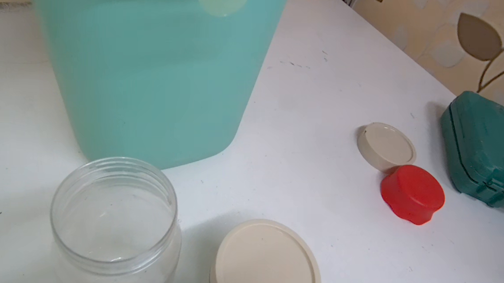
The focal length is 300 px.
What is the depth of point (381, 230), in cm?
35.1
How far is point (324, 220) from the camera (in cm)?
34.1
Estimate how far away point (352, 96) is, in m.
0.509
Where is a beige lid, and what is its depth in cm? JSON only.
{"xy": [264, 278], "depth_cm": 20.9}
